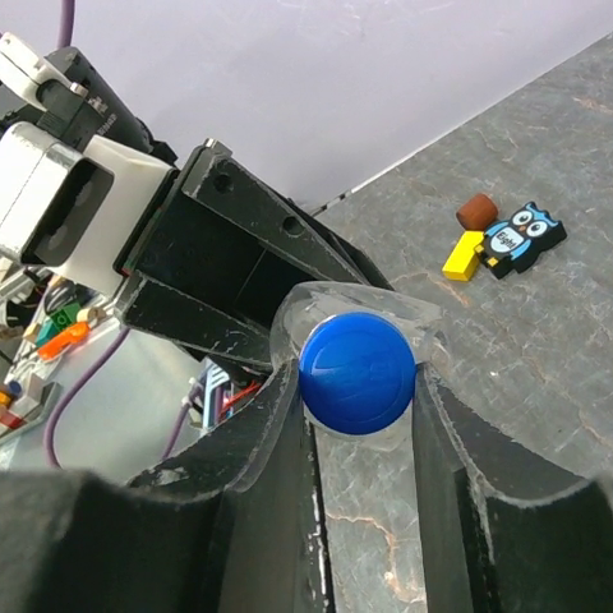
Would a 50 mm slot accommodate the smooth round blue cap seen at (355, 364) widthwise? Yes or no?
yes
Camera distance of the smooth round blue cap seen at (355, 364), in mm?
132 mm
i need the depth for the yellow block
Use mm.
499 mm
